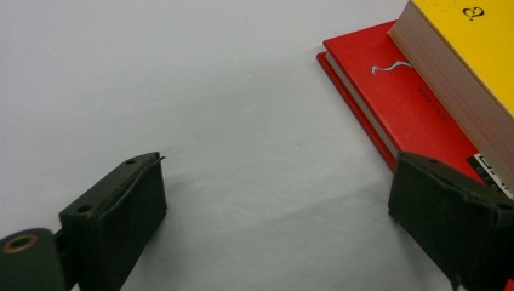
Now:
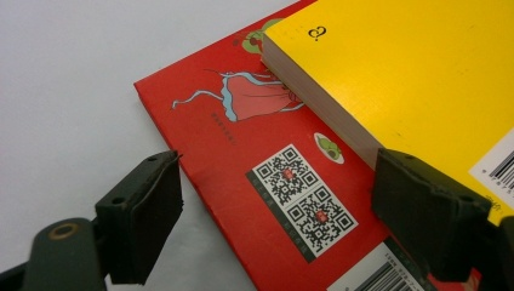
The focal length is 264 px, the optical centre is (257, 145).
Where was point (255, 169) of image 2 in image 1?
[476, 156]
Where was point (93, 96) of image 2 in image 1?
[266, 48]
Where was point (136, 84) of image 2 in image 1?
[326, 41]
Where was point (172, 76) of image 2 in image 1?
[367, 41]
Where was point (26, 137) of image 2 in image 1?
[198, 75]
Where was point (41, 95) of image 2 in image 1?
[211, 37]
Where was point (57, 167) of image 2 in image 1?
[232, 112]
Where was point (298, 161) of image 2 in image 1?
out of view
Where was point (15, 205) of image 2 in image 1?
[190, 141]
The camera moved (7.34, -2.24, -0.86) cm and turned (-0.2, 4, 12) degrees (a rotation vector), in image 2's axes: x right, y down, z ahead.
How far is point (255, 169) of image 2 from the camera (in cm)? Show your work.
Match in image 1: (476, 156)
Lens distortion: small
Corrected for the turn = (476, 156) rotated by (0.2, -4, -12) degrees = (444, 113)
Shift in x = 444 - 255 = 189 px
Pixels from centre = 444 - 257 = 187 px
Depth = (focal length · move right - pixels from centre · move ahead) / shift = (264 · 7.34 - 187 · (-0.86)) / 189 = (1937.76 - (-160.82)) / 189 = 2098.58 / 189 = 11.1 cm
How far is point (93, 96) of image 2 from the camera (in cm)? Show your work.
Match in image 1: (266, 48)
Lens distortion: small
Corrected for the turn = (266, 48) rotated by (0.2, -4, -12) degrees = (227, 49)
Shift in x = 227 - 93 = 134 px
Pixels from centre = 227 - 257 = -30 px
Depth = (focal length · move right - pixels from centre · move ahead) / shift = (264 · 7.34 - (-30) · (-0.86)) / 134 = (1937.76 - 25.8) / 134 = 1911.96 / 134 = 14.3 cm
